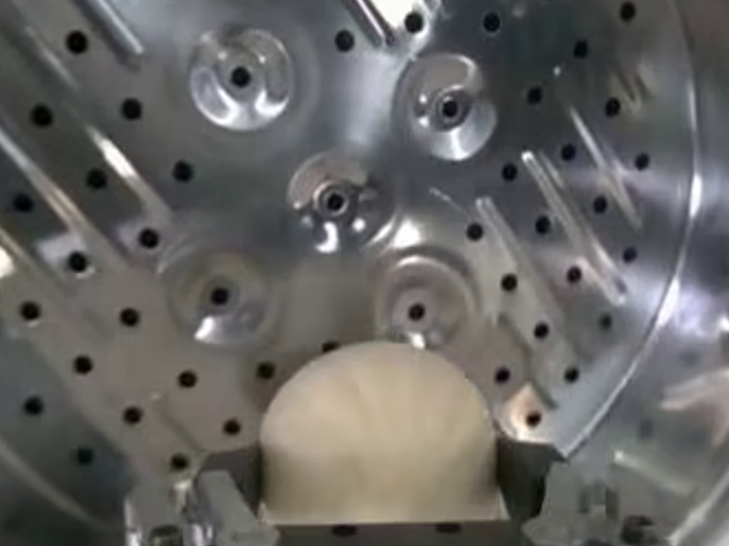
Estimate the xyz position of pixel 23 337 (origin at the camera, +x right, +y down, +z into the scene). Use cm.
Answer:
(-11.4, 2.2, 24.0)

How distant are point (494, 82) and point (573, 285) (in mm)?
82

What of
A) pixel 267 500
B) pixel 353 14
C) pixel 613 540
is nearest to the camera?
pixel 613 540

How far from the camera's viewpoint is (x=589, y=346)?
0.281 meters

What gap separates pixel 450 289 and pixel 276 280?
0.209 feet

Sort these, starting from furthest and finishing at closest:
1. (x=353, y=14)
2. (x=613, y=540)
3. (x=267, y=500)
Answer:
1. (x=353, y=14)
2. (x=267, y=500)
3. (x=613, y=540)

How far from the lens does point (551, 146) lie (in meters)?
0.269

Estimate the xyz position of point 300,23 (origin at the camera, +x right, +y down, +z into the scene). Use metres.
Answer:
(-0.021, -0.083, 0.242)

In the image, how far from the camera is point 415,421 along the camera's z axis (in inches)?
8.66

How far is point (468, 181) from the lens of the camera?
0.265 meters

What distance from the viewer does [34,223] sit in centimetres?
23.5

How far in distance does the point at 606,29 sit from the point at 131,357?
207mm

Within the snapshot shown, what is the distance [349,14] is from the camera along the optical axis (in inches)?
9.63

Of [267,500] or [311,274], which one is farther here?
[311,274]

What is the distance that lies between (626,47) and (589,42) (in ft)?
0.047

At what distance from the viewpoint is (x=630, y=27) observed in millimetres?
264

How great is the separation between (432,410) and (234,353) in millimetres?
77

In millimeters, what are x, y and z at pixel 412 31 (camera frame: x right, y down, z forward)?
(17, -83, 251)

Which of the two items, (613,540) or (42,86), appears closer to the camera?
(613,540)

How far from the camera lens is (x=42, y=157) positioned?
9.15 inches

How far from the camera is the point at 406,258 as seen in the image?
263 millimetres

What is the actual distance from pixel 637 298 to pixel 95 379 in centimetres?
20.4
